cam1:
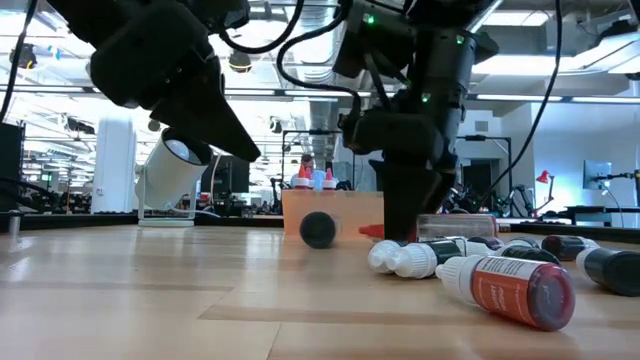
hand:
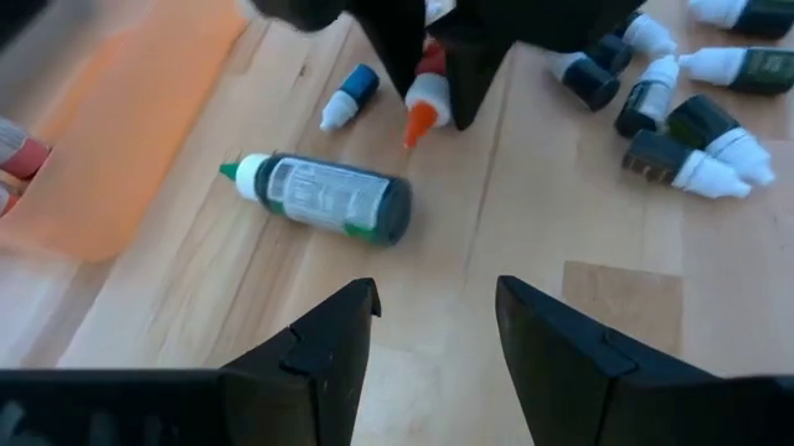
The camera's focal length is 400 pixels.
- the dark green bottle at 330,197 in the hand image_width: 0.03 m
